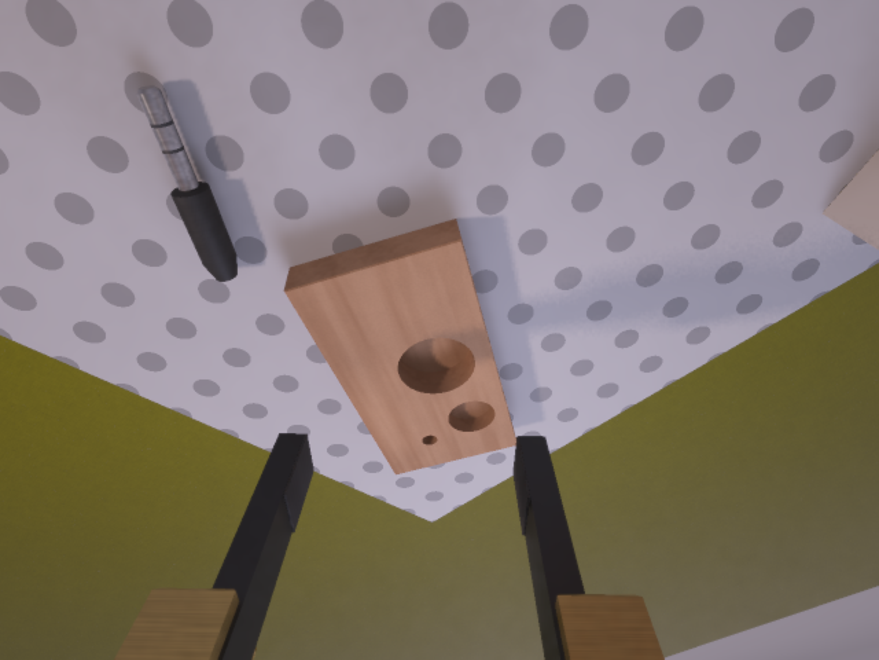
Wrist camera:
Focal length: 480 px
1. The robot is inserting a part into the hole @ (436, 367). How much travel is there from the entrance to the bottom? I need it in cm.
1.4
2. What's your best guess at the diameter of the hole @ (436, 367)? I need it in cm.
3.3
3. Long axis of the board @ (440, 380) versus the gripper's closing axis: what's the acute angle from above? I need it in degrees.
75
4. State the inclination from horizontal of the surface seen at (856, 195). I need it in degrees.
90
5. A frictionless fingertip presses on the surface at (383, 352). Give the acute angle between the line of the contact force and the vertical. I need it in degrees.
0
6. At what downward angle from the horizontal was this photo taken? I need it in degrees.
49
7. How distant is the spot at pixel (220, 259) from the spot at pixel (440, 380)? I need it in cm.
10.4
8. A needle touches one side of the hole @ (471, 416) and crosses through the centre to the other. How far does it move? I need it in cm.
2.2
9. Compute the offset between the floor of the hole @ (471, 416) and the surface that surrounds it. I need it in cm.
0.8
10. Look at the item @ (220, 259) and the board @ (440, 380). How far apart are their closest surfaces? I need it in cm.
1.8
